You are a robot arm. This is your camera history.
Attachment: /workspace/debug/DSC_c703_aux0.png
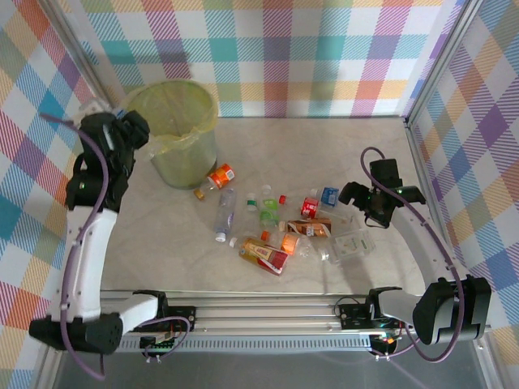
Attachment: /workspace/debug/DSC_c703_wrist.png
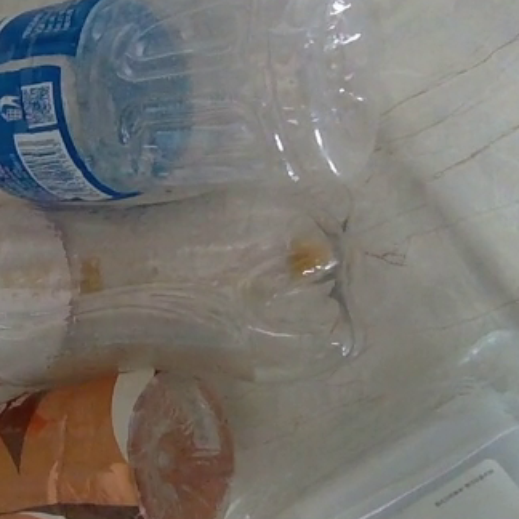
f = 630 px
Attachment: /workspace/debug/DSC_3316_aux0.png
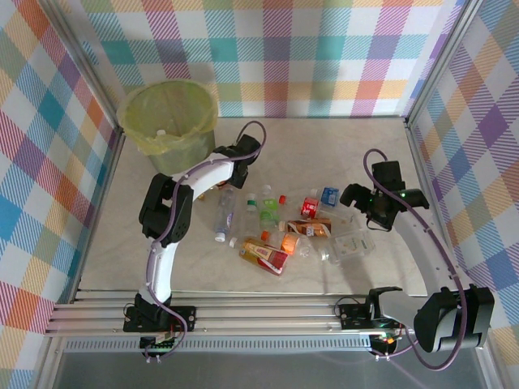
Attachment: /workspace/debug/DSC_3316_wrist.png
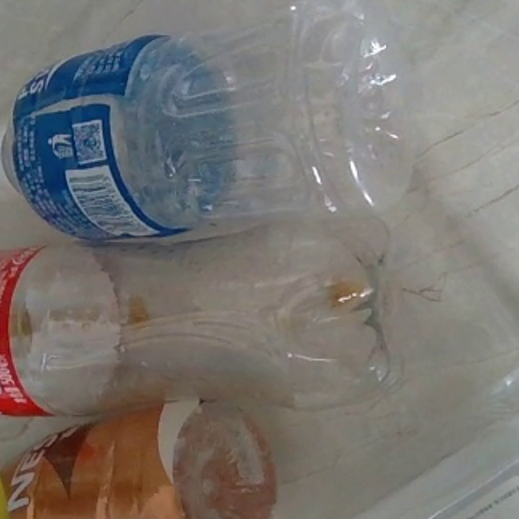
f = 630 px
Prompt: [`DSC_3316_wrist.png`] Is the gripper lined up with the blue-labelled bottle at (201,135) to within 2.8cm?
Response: No.

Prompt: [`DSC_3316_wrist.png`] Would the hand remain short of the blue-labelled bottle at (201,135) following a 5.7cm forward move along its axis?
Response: Yes.

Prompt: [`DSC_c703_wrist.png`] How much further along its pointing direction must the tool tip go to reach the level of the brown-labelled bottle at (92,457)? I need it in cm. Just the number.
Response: 6.1

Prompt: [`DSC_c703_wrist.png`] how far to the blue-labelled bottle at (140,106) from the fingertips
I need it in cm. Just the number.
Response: 9.8

